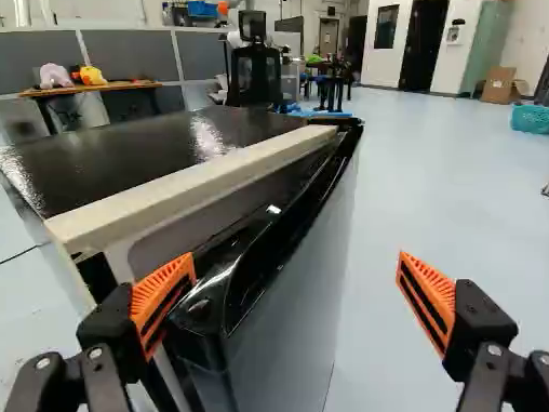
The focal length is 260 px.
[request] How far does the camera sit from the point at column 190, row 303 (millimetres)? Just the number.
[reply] 152
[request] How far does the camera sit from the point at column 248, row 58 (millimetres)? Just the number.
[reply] 1772
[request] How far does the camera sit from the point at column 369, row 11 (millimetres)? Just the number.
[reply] 6460
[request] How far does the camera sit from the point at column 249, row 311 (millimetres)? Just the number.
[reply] 171
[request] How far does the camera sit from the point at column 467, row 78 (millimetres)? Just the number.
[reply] 5167
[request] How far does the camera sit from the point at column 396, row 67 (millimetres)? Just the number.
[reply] 6301
